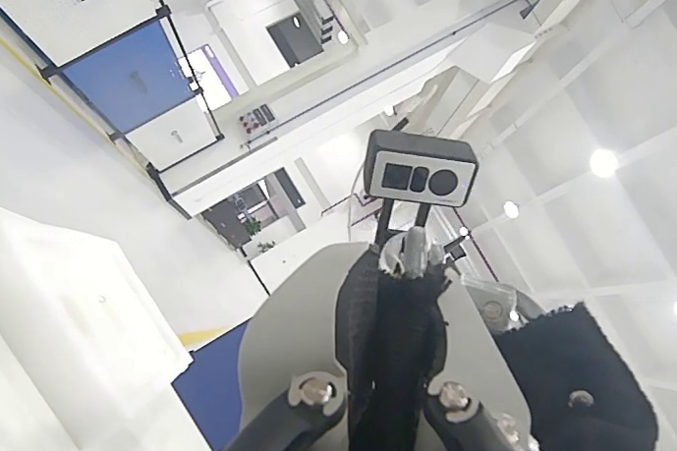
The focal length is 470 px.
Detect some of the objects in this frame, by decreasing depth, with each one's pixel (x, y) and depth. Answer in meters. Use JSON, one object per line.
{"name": "white partition panel", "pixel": [172, 136], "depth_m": 5.058}
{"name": "blue partition panel", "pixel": [132, 81], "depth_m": 4.216}
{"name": "gray camera device", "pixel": [400, 166], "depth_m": 0.275}

